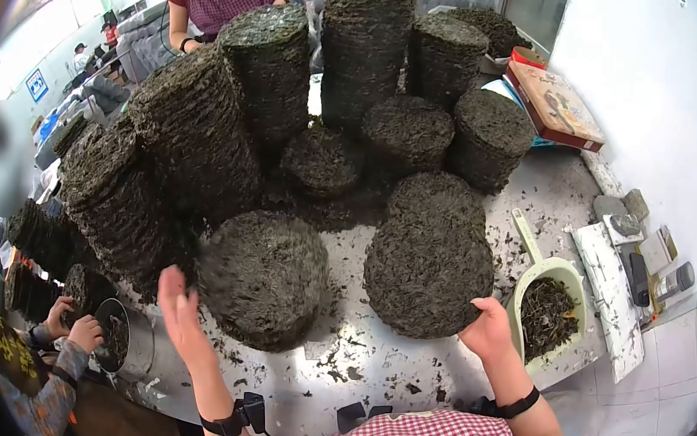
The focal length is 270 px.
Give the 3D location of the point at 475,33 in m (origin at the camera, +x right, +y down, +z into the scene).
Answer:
(0.309, -0.463, 0.491)

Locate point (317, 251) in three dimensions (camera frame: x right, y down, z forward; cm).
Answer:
(-4.7, 5.0, 39.6)

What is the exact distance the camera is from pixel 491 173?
571 millimetres

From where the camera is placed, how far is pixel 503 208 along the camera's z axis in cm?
61.6

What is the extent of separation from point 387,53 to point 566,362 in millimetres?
822

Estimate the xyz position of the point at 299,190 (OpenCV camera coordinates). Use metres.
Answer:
(-0.118, -0.066, 0.637)

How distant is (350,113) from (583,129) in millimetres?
742

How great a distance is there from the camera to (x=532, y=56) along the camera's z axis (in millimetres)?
823

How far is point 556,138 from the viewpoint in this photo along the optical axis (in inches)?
23.07

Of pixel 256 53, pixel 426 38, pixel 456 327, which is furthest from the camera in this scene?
pixel 426 38

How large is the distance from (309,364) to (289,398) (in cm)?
8.7

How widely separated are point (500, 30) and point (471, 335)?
1.321 m

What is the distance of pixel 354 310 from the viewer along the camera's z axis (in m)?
0.509

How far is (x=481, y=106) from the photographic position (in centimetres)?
54.6

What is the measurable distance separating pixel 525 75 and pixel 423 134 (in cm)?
60.9

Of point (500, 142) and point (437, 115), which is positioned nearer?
point (500, 142)

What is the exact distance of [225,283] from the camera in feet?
1.158

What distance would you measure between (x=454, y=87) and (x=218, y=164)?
57.7cm

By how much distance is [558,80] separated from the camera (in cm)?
69.7

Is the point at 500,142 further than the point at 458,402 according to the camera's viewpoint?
Yes

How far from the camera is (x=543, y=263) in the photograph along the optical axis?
1.433 feet

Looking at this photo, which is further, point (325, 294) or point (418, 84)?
point (418, 84)

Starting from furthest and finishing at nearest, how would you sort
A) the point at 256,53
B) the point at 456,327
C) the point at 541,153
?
the point at 541,153, the point at 256,53, the point at 456,327
